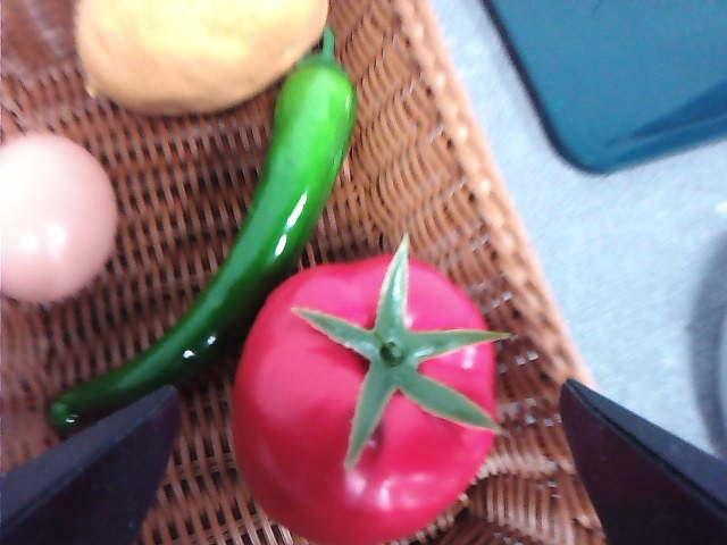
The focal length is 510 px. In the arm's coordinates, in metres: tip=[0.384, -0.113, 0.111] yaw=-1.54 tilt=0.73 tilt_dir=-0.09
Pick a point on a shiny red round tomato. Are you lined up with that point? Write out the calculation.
Shiny red round tomato: at (366, 399)
Going straight down, the gripper lands at: (374, 398)
Offset right in the picture ~ -0.002 m
Offset up in the picture ~ 0.000 m
Picture right, in the arm's axes = (cos(yaw), sin(yaw)) = (cos(-1.54), sin(-1.54)) = (0.031, -1.000)
Picture up, in the arm's axes = (-sin(yaw), cos(yaw)) = (1.000, 0.031)
Move = offset right * picture right + offset up * picture up = -0.002 * (0.031, -1.000) + 0.000 * (1.000, 0.031) = (0.000, 0.002) m
New position = tip + move = (0.384, -0.113) + (0.000, 0.002) = (0.384, -0.111) m
Distance to move = sqrt(0.000**2 + 0.002**2) = 0.002 m
Lined up (within 0.02 m)? 0.002 < 0.02, so yes
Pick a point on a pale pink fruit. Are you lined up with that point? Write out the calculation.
Pale pink fruit: at (52, 216)
Going straight down, the gripper lands at: (374, 398)
Offset right in the picture ~ -0.099 m
Offset up in the picture ~ 0.061 m
Picture right, in the arm's axes = (cos(yaw), sin(yaw)) = (cos(-1.54), sin(-1.54)) = (0.031, -1.000)
Picture up, in the arm's axes = (-sin(yaw), cos(yaw)) = (1.000, 0.031)
Move = offset right * picture right + offset up * picture up = -0.099 * (0.031, -1.000) + 0.061 * (1.000, 0.031) = (0.058, 0.101) m
New position = tip + move = (0.384, -0.113) + (0.058, 0.101) = (0.442, -0.012) m
Distance to move = sqrt(0.058**2 + 0.101**2) = 0.116 m
Lined up (within 0.02 m)? 0.116 >= 0.02, so no
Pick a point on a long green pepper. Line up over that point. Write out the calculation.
Long green pepper: at (245, 261)
Going straight down, the gripper lands at: (374, 398)
Offset right in the picture ~ -0.039 m
Offset up in the picture ~ 0.051 m
Picture right, in the arm's axes = (cos(yaw), sin(yaw)) = (cos(-1.54), sin(-1.54)) = (0.031, -1.000)
Picture up, in the arm's axes = (-sin(yaw), cos(yaw)) = (1.000, 0.031)
Move = offset right * picture right + offset up * picture up = -0.039 * (0.031, -1.000) + 0.051 * (1.000, 0.031) = (0.050, 0.041) m
New position = tip + move = (0.384, -0.113) + (0.050, 0.041) = (0.434, -0.072) m
Distance to move = sqrt(0.050**2 + 0.041**2) = 0.065 m
Already lined up (within 0.02 m)? 0.065 >= 0.02, so no
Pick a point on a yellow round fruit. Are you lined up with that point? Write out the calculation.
Yellow round fruit: at (192, 47)
Going straight down, the gripper lands at: (374, 398)
Offset right in the picture ~ -0.057 m
Offset up in the picture ~ 0.116 m
Picture right, in the arm's axes = (cos(yaw), sin(yaw)) = (cos(-1.54), sin(-1.54)) = (0.031, -1.000)
Picture up, in the arm's axes = (-sin(yaw), cos(yaw)) = (1.000, 0.031)
Move = offset right * picture right + offset up * picture up = -0.057 * (0.031, -1.000) + 0.116 * (1.000, 0.031) = (0.114, 0.061) m
New position = tip + move = (0.384, -0.113) + (0.114, 0.061) = (0.498, -0.052) m
Distance to move = sqrt(0.114**2 + 0.061**2) = 0.129 m
Lined up (within 0.02 m)? 0.129 >= 0.02, so no
